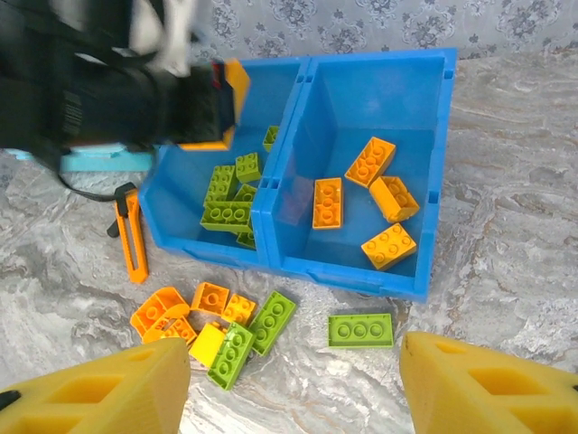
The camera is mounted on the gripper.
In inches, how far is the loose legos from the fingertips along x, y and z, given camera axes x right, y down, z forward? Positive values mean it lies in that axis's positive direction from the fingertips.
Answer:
(-2.6, 3.2, 11.3)
